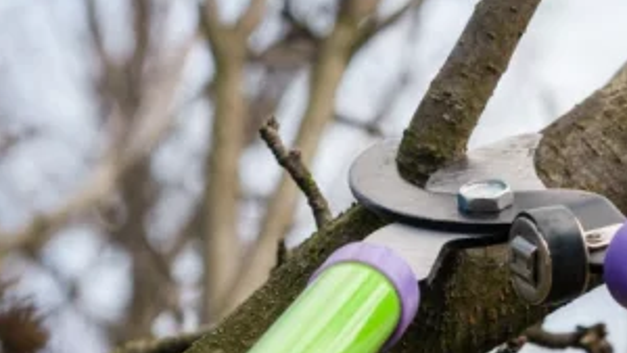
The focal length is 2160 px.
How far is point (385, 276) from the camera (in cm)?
68.7
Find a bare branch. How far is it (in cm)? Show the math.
Position in the image: (297, 172)
Edge pixels: (266, 124), (329, 222)
Size in the image = √((329 - 266)² + (222 - 124)²) = 117 px
Real size ≈ 4.5 cm
Distance from the camera = focal length · real size / size in the image = 2160 · 4.5 / 117 = 83.1 cm
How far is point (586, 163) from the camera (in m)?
0.78
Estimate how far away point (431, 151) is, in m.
0.76
